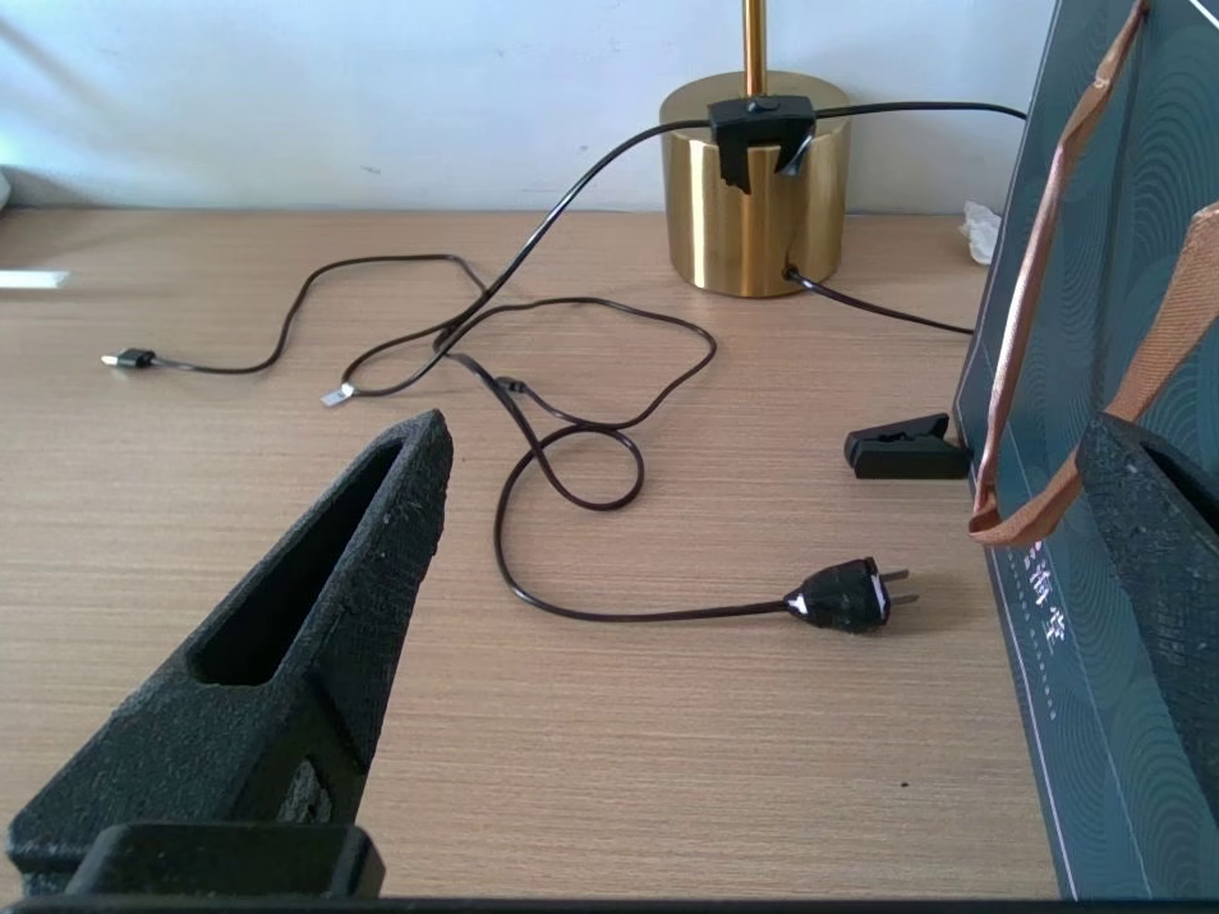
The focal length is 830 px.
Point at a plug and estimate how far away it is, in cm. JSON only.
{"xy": [842, 598], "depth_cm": 36.6}
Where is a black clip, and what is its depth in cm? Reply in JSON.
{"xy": [893, 451], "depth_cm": 43.0}
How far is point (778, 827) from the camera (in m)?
0.313
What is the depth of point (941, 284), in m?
0.560
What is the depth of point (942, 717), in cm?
34.4
